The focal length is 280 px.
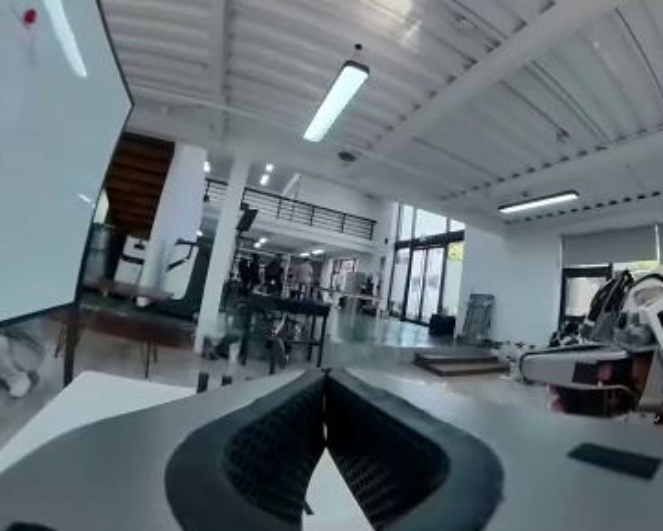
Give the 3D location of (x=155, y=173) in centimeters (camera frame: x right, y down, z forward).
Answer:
(-289.8, -145.9, 389.4)

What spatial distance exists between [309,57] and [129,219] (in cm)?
441.2

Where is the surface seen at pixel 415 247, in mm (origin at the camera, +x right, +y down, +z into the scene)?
(1830, -380, 5854)

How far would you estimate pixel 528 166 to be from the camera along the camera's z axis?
2972 millimetres

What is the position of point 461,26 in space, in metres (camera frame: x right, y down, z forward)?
(0.902, -1.580, 1.368)

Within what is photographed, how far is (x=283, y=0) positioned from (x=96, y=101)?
1.539 m

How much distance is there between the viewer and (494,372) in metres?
4.435

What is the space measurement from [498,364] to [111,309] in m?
6.147

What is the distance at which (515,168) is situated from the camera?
3122mm

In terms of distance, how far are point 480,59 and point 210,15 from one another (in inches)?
78.81

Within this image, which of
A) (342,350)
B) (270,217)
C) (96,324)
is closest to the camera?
(96,324)

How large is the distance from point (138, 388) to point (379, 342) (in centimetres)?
395.9

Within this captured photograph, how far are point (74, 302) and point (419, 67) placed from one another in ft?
8.750

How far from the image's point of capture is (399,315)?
5922mm

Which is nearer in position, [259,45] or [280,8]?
[280,8]

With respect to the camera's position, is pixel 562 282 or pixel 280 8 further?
pixel 562 282

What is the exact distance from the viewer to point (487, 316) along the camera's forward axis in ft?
18.174

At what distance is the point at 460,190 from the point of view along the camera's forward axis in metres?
4.018

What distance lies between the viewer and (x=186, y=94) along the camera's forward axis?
8.465 feet

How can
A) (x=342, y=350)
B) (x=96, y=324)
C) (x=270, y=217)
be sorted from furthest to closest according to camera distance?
(x=270, y=217) → (x=342, y=350) → (x=96, y=324)

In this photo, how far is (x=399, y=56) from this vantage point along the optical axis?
177.1 cm

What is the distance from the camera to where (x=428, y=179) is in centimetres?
397.6

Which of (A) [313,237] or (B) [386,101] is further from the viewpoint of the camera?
(A) [313,237]
